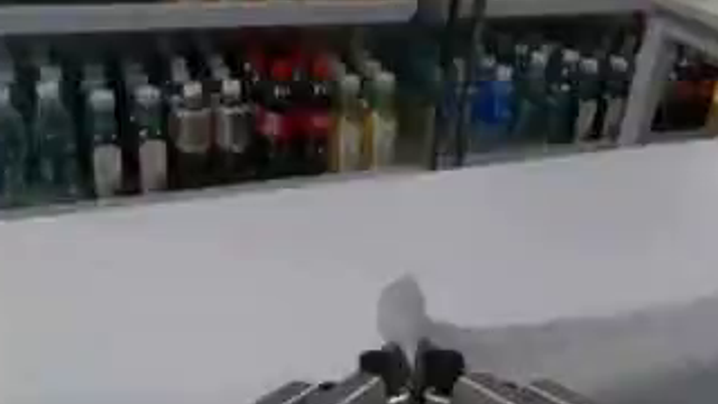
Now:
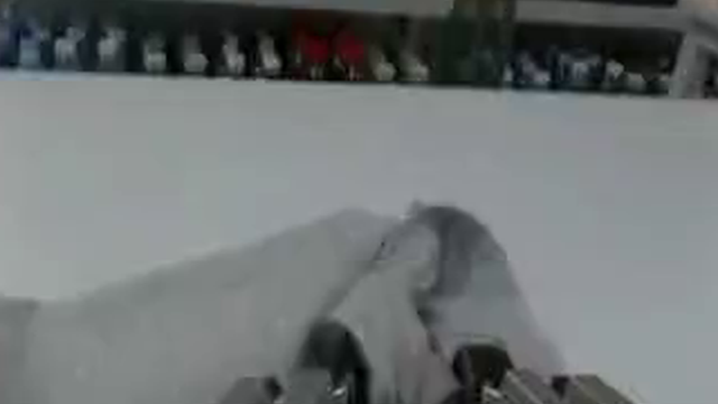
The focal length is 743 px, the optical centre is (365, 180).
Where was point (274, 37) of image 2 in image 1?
[223, 52]
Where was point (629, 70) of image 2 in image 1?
[583, 56]
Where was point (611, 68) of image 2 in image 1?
[568, 55]
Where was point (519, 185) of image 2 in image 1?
[707, 296]
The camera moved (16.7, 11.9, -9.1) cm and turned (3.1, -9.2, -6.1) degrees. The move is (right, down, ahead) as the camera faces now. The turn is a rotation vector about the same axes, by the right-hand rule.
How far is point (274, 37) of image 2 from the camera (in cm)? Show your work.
In image 1: (223, 52)
Lens distortion: small
With the camera's turn undone = (223, 52) rotated by (-3.1, 9.2, 6.1) degrees = (356, 87)
Parallax in x = 356 − 274 = 82 px
Pixels from centre = 356 − 365 = -9 px
Depth = (focal length × move right − pixels from centre × move ahead) ÷ parallax = (743 × 16.7 − (-9) × (-9.1)) ÷ 82 = (12408.1 − 81.9) ÷ 82 = 12326.2 ÷ 82 = 150.3 cm
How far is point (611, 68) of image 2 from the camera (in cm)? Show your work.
In image 1: (568, 55)
Lens distortion: small
With the camera's turn undone = (568, 55) rotated by (-3.1, 9.2, 6.1) degrees = (712, 120)
Parallax in x = 712 − 611 = 101 px
Pixels from centre = 712 − 365 = 347 px
Depth = (focal length × move right − pixels from centre × move ahead) ÷ parallax = (743 × 16.7 − 347 × (-9.1)) ÷ 101 = (12408.1 − (-3157.7)) ÷ 101 = 15565.8 ÷ 101 = 154.1 cm
